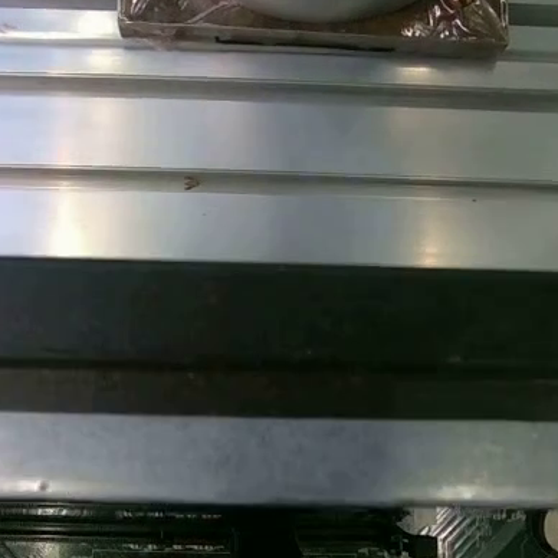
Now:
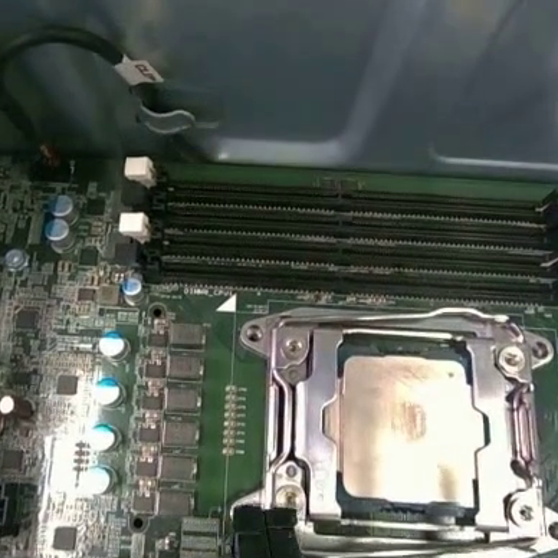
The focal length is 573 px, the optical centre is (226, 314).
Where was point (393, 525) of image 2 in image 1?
out of view
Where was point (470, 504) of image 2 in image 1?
out of view
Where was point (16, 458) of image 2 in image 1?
out of view
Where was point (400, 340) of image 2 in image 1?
out of view
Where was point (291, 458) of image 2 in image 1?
out of view
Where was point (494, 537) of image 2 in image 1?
out of view
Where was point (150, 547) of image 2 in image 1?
out of view
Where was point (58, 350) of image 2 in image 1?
out of view
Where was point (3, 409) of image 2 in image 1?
out of view
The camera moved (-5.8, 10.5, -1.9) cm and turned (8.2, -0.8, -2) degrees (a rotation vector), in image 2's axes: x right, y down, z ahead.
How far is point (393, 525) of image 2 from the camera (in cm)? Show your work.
Same point in image 1: out of view, so can't triangulate
Estimated depth ≈ 16.6 cm
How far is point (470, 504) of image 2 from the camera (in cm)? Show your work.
Same point in image 1: out of view, so can't triangulate
Estimated depth ≈ 16.9 cm
